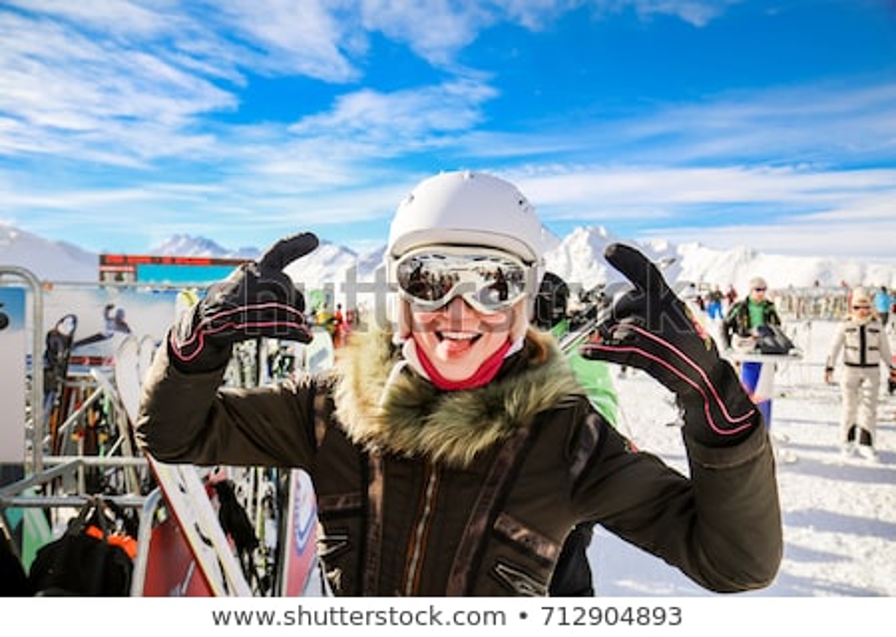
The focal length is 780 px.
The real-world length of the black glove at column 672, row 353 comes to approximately 11 in.
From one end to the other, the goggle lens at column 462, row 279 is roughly 7 in.
